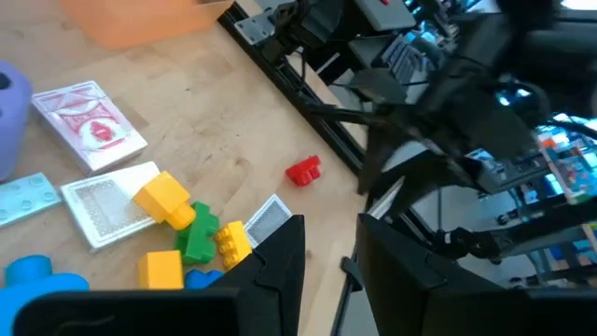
Prompt: how far behind pixel column 22, row 273, depth-wise, is pixel column 556, row 228, in cm? Round it.
Response: 36 cm

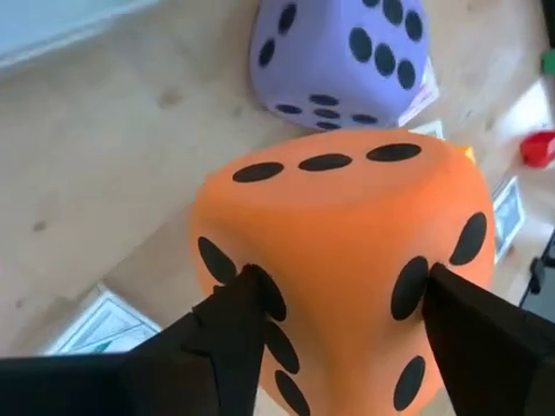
Prompt: how far behind pixel column 135, row 295, depth-wise, is pixel column 550, row 259, in cm? Round it.
Response: 53 cm

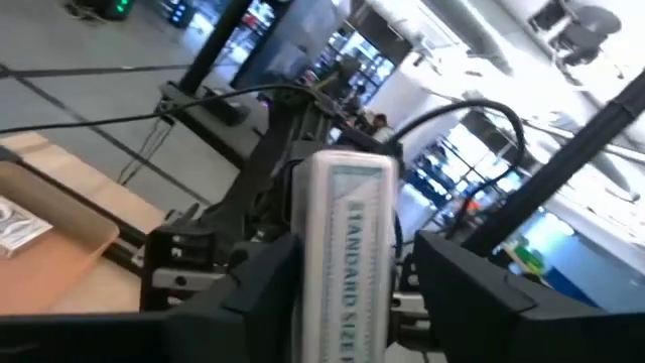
Prompt: how far behind pixel column 535, row 39, depth-wise, is pixel column 389, row 100, in cm? Round it.
Response: 113 cm

